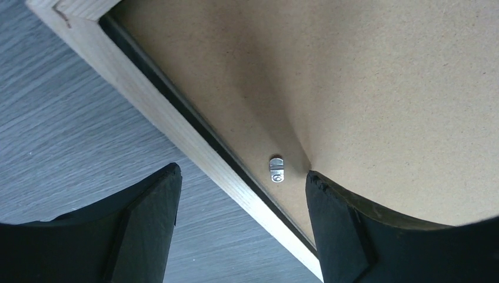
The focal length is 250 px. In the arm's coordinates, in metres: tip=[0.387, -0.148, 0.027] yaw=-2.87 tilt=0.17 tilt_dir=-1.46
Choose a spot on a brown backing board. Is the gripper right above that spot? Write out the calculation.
Brown backing board: at (349, 85)
Where the gripper would land: (244, 173)
Error right in the image ≈ 0.049 m
Error up in the image ≈ 0.055 m
Image right, in the arm's axes = (cos(yaw), sin(yaw)) = (cos(-2.87), sin(-2.87)) = (-0.963, -0.268)
Image up, in the arm's axes = (-sin(yaw), cos(yaw)) = (0.268, -0.963)
Move = error right × image right + error up × image up = 0.049 × (-0.963, -0.268) + 0.055 × (0.268, -0.963) = (-0.032, -0.066) m
Goal = tip + move = (0.387, -0.148) + (-0.032, -0.066) = (0.355, -0.214) m
Distance to move = √((-0.032)² + (-0.066)²) = 0.073 m
Lined up (within 0.02 m)? 0.073 ≥ 0.02, so no
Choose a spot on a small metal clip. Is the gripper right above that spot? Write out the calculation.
Small metal clip: at (276, 163)
Where the gripper would land: (244, 173)
Error right in the image ≈ 0.019 m
Error up in the image ≈ 0.003 m
Image right, in the arm's axes = (cos(yaw), sin(yaw)) = (cos(-2.87), sin(-2.87)) = (-0.963, -0.268)
Image up, in the arm's axes = (-sin(yaw), cos(yaw)) = (0.268, -0.963)
Move = error right × image right + error up × image up = 0.019 × (-0.963, -0.268) + 0.003 × (0.268, -0.963) = (-0.017, -0.008) m
Goal = tip + move = (0.387, -0.148) + (-0.017, -0.008) = (0.370, -0.156) m
Distance to move = √((-0.017)² + (-0.008)²) = 0.019 m
Lined up (within 0.02 m)? 0.019 < 0.02, so yes
